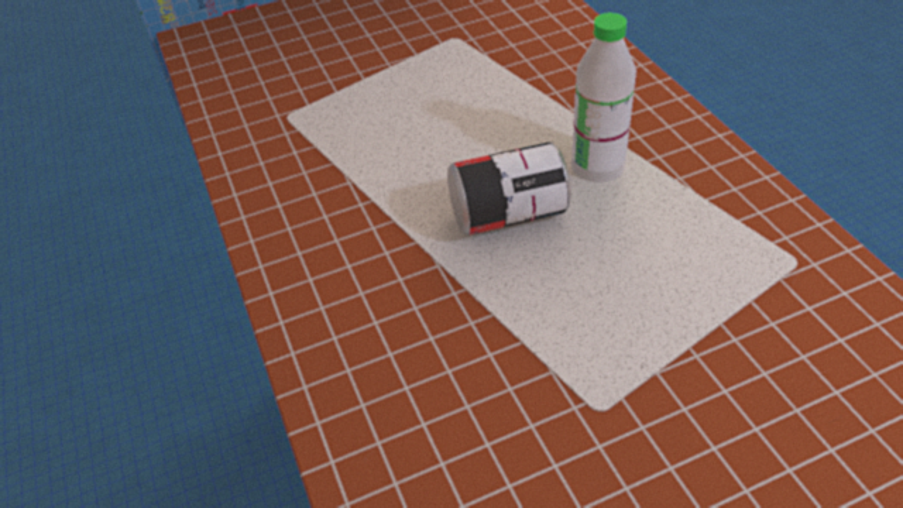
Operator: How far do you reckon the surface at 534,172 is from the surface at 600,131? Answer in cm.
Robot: 9.2 cm
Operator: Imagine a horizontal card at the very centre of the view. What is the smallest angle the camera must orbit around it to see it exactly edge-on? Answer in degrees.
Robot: 46°
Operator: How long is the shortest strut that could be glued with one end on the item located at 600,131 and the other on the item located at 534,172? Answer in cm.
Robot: 3.4 cm
